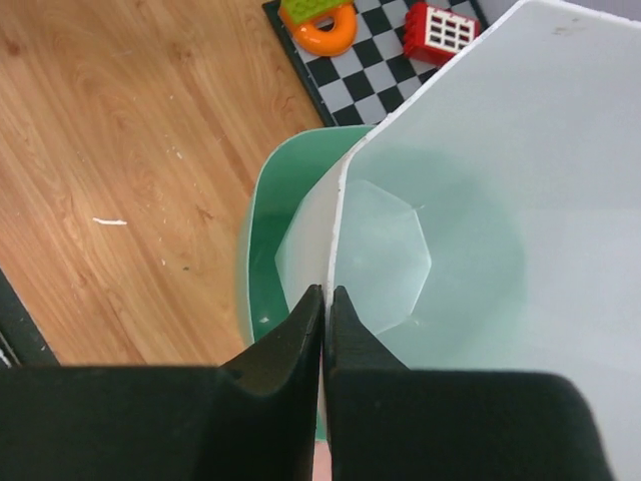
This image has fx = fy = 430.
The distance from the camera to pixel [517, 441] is 0.03 m.
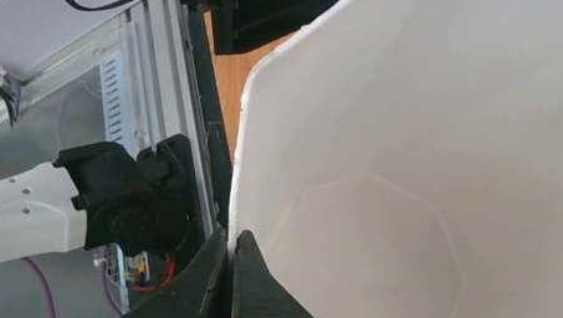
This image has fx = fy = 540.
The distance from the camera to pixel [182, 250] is 0.54 m.
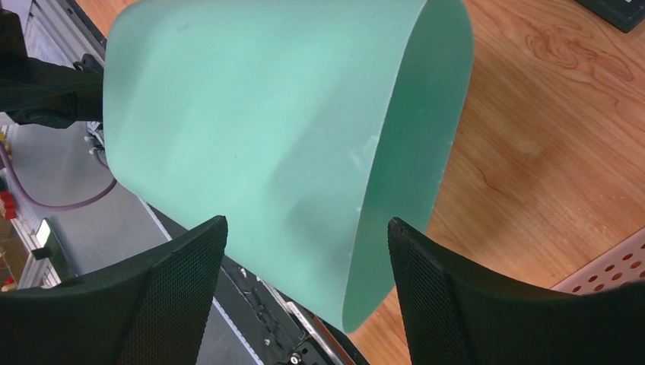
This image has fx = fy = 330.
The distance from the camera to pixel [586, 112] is 0.27 m.
